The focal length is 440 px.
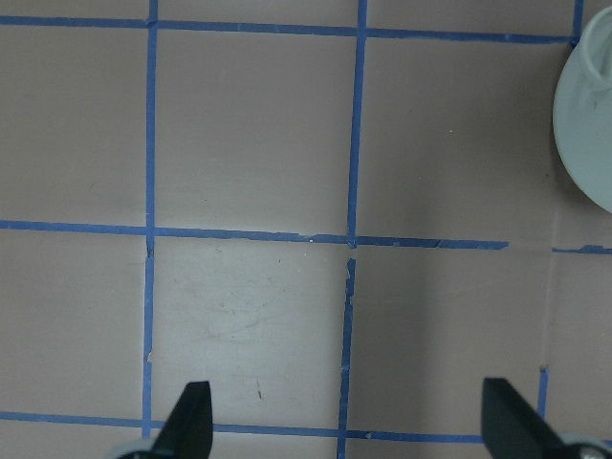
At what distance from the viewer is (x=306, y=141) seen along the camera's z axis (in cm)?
51.5

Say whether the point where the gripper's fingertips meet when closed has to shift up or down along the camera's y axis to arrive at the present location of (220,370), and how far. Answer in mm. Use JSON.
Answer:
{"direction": "down", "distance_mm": 112}

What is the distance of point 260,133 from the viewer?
51.5 cm

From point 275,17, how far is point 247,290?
0.317m

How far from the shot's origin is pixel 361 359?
1.756ft

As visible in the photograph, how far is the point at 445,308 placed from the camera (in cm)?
52.9

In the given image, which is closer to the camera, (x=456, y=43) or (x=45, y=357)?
(x=456, y=43)

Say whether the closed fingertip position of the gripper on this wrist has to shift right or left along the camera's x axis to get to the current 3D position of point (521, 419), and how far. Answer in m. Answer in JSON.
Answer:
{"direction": "right", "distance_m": 0.044}

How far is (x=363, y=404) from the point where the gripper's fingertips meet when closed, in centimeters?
41.3

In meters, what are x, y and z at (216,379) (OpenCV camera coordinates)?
(-0.112, 0.180, 0.539)

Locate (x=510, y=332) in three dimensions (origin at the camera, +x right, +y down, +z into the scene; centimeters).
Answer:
(24.1, 12.1, 53.1)

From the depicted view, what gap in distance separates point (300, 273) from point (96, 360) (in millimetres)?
272

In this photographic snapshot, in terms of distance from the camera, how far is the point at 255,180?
0.520 metres

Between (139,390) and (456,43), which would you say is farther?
(139,390)

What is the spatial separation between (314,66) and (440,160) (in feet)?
0.595

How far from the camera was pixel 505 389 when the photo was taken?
134 mm

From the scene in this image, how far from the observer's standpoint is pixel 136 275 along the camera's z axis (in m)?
0.531

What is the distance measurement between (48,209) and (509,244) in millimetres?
547

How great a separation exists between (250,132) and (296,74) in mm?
86

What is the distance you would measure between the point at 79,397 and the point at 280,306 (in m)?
0.273

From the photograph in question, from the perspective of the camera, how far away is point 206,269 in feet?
1.735

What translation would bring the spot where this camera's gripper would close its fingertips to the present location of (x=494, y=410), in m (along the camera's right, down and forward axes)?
(0.044, -0.003, -0.025)

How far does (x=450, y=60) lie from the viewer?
1.659 feet

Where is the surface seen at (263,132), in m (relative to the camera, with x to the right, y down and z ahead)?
(-0.052, -0.115, 0.515)
